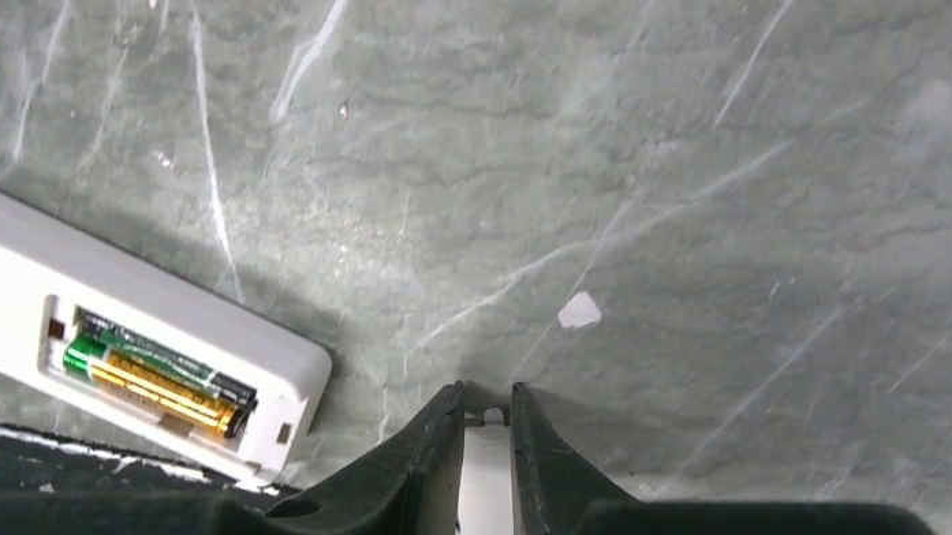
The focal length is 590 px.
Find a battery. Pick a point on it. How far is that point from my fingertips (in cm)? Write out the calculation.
Where the fingertips would meet: at (484, 399), depth ≈ 14.9 cm
Battery: at (120, 374), depth ≈ 14.1 cm
Forward = object depth - fingertip depth = 14.1 - 14.9 = -0.8 cm
Right of the fingertips ≈ -8.7 cm
Down from the fingertips ≈ -0.7 cm
Total distance = sqrt(forward^2 + right^2 + down^2) = sqrt((-0.8)^2 + (-8.7)^2 + (-0.7)^2) = 8.8 cm
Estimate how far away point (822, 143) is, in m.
0.119
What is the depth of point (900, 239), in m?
0.125
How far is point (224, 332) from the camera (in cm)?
13.7
